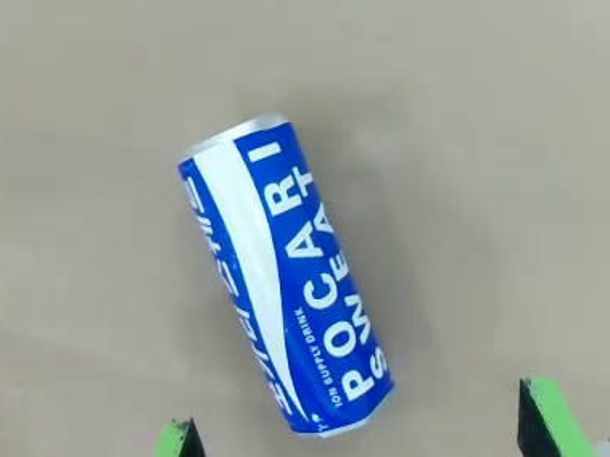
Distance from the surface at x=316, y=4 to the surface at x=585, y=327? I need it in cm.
21.5 cm
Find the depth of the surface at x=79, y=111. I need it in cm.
27.5 cm
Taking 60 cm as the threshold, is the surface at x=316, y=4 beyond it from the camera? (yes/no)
No
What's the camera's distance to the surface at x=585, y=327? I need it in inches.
11.1 in
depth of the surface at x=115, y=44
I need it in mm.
270 mm
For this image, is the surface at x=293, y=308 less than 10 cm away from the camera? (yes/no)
No
